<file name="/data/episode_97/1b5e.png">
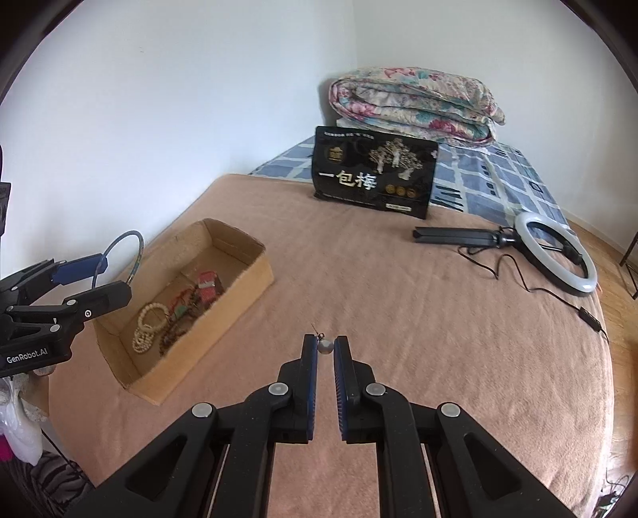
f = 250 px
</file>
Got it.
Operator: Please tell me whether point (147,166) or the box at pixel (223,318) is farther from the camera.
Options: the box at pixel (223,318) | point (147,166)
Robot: point (147,166)
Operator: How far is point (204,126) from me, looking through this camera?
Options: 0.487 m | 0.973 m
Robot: 0.487 m
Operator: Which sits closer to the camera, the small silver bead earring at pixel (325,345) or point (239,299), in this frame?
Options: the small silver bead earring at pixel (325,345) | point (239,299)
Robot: the small silver bead earring at pixel (325,345)
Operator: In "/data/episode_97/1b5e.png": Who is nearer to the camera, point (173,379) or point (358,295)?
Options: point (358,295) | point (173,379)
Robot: point (173,379)
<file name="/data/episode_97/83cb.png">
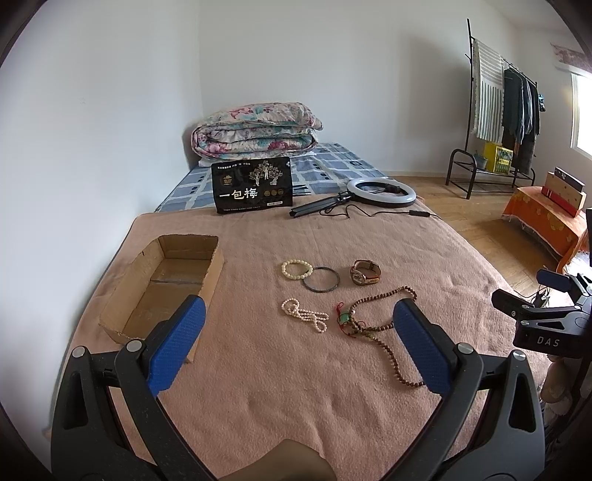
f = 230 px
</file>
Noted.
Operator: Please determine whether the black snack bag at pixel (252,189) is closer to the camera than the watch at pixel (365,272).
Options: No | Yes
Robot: No
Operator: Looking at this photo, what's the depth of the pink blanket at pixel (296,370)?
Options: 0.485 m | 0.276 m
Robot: 0.276 m
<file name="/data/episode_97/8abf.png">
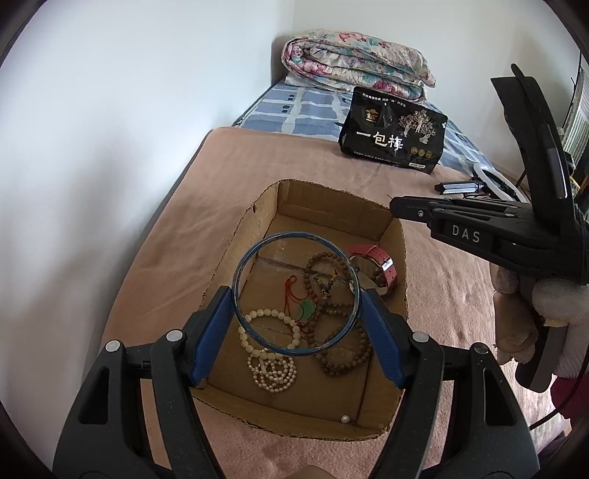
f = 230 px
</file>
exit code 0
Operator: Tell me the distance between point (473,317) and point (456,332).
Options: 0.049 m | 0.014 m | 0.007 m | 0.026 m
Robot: 0.049 m
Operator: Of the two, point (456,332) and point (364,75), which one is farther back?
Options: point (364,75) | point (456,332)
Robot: point (364,75)
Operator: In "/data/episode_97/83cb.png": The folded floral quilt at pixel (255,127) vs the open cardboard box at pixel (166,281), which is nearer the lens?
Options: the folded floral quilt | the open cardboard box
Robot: the open cardboard box
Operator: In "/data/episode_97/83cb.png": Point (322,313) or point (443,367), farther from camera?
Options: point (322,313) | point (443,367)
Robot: point (322,313)
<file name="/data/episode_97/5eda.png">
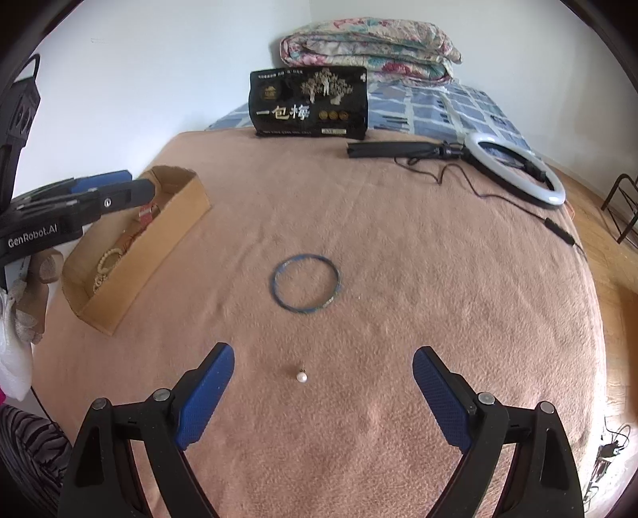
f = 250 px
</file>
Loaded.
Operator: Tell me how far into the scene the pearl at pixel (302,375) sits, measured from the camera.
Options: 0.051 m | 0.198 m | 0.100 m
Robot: 0.198 m
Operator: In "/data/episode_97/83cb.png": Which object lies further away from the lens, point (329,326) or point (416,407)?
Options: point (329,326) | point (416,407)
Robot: point (329,326)
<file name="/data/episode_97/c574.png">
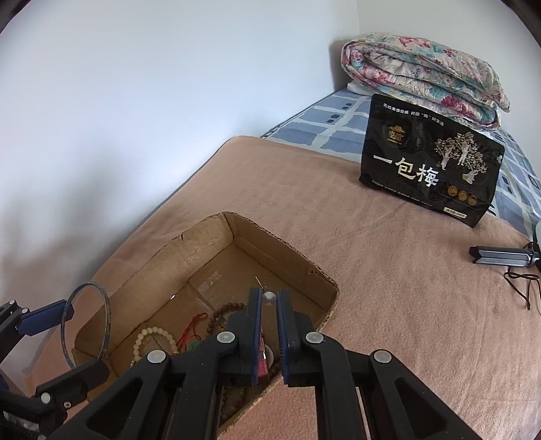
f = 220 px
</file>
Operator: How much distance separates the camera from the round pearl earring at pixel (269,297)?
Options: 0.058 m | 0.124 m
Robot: 0.124 m
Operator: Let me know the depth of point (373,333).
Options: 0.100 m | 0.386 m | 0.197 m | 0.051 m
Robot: 0.197 m
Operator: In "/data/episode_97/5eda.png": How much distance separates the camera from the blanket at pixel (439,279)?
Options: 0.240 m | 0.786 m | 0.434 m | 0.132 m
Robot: 0.240 m
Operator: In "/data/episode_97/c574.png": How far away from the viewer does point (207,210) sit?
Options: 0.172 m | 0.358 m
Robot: 0.358 m
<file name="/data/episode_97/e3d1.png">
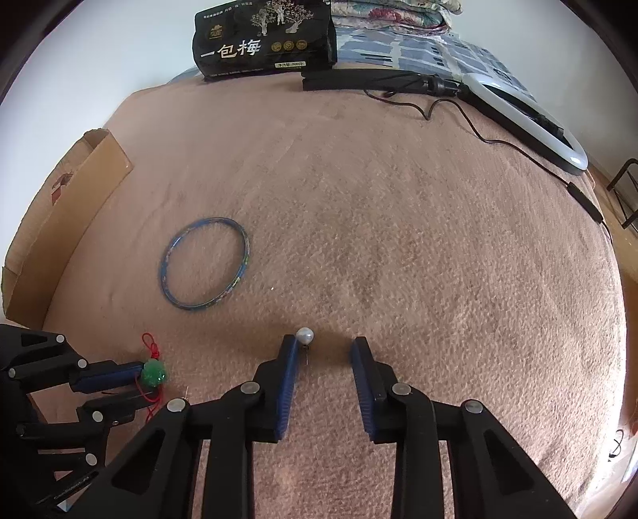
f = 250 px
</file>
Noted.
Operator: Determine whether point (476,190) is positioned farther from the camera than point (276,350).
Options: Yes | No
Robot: Yes
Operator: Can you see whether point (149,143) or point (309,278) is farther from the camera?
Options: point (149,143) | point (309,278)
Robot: point (149,143)
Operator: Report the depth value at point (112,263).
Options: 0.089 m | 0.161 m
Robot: 0.161 m
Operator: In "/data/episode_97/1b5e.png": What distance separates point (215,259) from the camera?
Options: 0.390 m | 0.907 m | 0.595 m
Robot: 0.390 m
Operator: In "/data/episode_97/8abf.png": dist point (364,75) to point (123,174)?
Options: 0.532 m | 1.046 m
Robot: 1.046 m
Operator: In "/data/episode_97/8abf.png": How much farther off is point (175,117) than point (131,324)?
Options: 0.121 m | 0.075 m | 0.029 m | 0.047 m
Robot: 0.121 m
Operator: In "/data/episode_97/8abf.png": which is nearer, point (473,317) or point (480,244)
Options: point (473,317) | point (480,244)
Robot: point (480,244)
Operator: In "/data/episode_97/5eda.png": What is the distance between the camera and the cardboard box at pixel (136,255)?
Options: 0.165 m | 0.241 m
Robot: 0.241 m
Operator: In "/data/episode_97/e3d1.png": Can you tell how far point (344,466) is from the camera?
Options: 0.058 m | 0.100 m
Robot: 0.100 m
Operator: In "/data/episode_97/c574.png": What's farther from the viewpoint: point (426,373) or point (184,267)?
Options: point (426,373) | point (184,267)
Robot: point (184,267)
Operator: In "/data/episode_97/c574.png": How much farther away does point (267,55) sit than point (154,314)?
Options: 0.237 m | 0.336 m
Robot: 0.237 m
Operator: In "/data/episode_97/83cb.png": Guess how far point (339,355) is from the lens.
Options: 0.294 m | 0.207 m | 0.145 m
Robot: 0.294 m
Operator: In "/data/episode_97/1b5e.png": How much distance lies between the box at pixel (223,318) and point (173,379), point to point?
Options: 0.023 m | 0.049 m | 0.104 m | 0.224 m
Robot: 0.104 m
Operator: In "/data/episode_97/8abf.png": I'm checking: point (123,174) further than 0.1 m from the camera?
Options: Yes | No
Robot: Yes
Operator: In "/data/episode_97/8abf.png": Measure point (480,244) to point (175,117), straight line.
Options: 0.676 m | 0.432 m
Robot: 0.432 m
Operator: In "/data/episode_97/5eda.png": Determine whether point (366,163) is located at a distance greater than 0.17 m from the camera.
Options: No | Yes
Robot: Yes
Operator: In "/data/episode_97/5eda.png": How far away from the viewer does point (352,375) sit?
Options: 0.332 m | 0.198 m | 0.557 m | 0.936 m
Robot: 0.198 m
